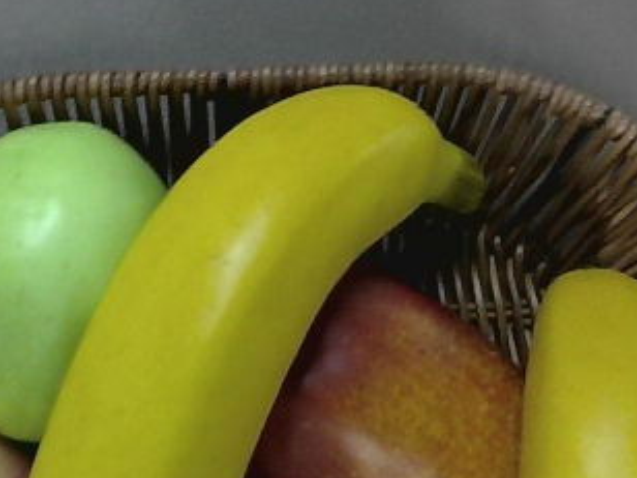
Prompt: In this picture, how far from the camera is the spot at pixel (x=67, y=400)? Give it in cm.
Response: I'd estimate 18.3 centimetres.

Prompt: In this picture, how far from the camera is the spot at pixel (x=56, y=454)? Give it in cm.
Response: I'd estimate 17.8 centimetres.

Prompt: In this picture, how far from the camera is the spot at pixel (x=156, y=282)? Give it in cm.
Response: I'd estimate 18.2 centimetres.

